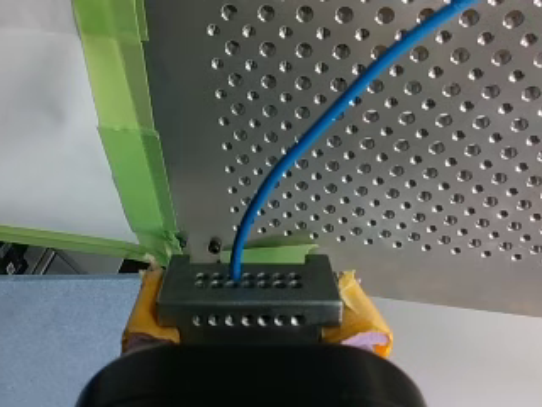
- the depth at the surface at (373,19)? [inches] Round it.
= 11
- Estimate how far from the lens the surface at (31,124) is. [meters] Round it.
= 0.36
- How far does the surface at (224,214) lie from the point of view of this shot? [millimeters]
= 389
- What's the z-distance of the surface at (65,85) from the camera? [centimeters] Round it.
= 33
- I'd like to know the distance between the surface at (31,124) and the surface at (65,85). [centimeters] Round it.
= 5
